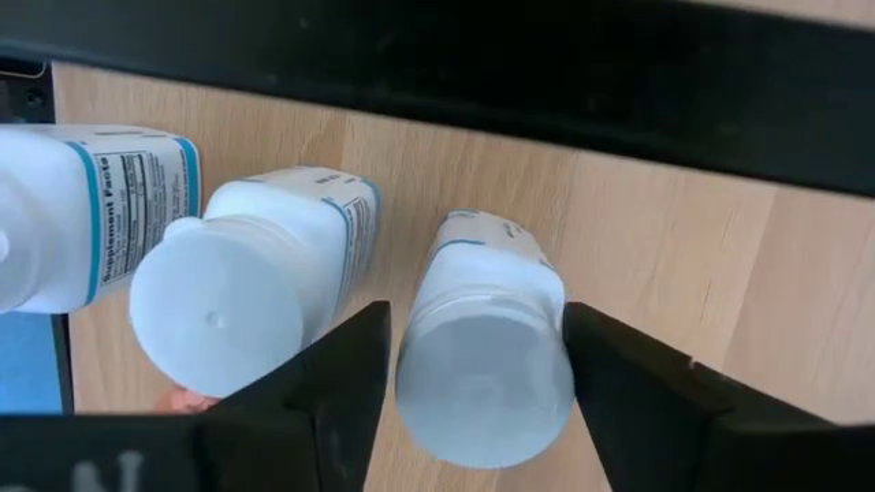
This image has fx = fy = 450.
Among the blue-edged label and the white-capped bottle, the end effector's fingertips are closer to the white-capped bottle.
